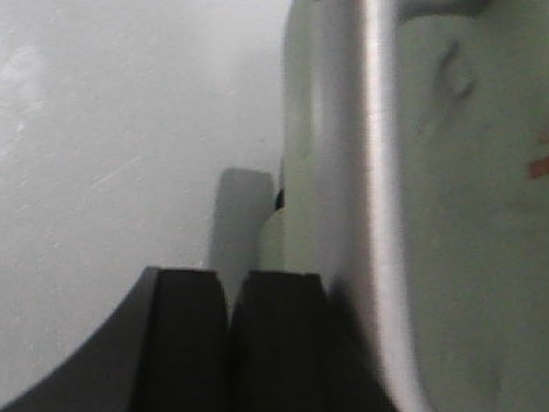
The estimated depth of the spot at (468, 245) from the camera is 148 mm.
From the lens, the spot at (90, 102) is about 349 mm away.
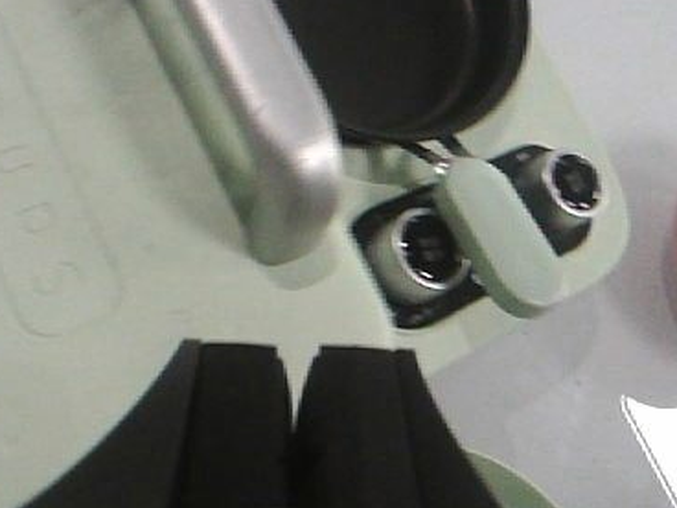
The estimated depth of the spot at (363, 380) from the camera is 104 mm.
From the lens, the spot at (324, 422) is about 96 mm away.
